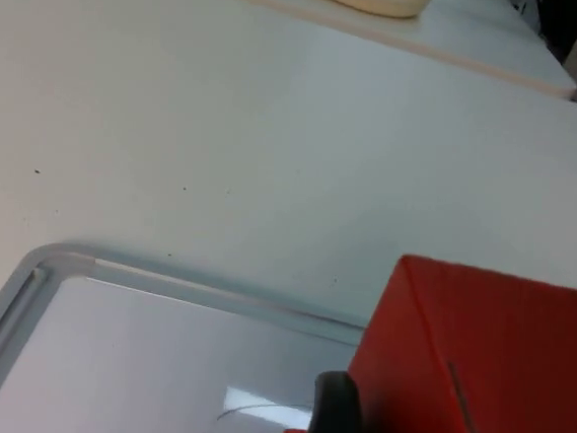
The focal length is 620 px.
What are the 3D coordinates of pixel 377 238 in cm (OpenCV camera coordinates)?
(5.0, 1.3, 35.1)

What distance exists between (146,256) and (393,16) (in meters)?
0.67

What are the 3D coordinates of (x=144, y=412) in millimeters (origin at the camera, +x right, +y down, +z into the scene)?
(-50, 68, 215)

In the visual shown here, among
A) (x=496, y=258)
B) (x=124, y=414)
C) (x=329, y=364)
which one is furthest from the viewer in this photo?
(x=496, y=258)

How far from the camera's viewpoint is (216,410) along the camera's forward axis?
0.22 m

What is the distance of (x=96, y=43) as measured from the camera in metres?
0.48

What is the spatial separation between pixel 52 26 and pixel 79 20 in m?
0.03

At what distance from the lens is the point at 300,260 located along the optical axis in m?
0.32

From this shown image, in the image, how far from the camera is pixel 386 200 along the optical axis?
391mm

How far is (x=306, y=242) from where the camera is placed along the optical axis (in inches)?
13.00

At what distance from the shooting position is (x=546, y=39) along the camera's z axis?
138.9 cm

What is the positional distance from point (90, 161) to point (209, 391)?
168 mm

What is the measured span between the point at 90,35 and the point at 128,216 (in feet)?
0.79

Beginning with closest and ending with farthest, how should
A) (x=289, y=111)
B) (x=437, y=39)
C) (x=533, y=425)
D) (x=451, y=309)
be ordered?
(x=533, y=425) < (x=451, y=309) < (x=289, y=111) < (x=437, y=39)

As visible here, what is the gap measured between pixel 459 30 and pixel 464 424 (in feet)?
2.95

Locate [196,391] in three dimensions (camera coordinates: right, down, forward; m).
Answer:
(-0.034, 0.065, 0.227)

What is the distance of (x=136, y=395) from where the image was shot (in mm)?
219

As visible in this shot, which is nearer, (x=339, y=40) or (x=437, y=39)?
(x=339, y=40)

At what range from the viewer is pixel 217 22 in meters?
0.59

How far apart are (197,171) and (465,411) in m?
0.29

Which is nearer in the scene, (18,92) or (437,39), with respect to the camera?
(18,92)

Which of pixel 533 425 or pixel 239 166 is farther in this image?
pixel 239 166

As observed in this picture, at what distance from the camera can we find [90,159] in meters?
0.34
